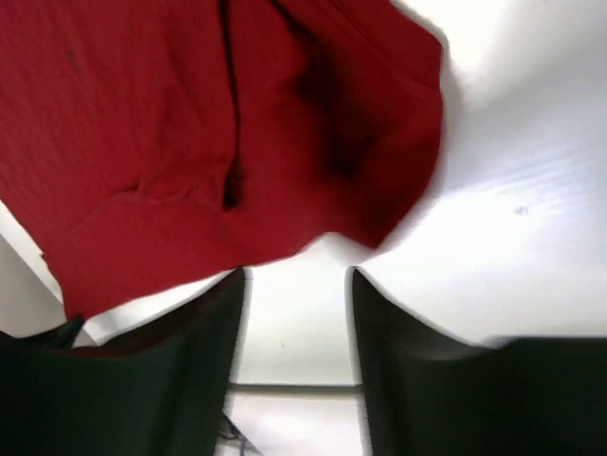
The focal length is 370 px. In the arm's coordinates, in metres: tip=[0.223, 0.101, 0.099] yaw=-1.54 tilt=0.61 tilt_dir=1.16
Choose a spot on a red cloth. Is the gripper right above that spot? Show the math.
Red cloth: at (186, 140)
Going straight down, the gripper lands at: (376, 191)
Error right in the image ≈ -0.145 m
Error up in the image ≈ -0.002 m
Image right, in the arm's axes = (cos(yaw), sin(yaw)) = (cos(-1.54), sin(-1.54)) = (0.031, -1.000)
Image up, in the arm's axes = (-sin(yaw), cos(yaw)) = (1.000, 0.031)
Move = error right × image right + error up × image up = -0.145 × (0.031, -1.000) + (-0.002) × (1.000, 0.031) = (-0.006, 0.145) m
Goal = tip + move = (0.223, 0.101) + (-0.006, 0.145) = (0.217, 0.246) m
Distance to move = √((-0.006)² + 0.145²) = 0.145 m
Lined up (within 0.02 m)? 0.145 ≥ 0.02, so no
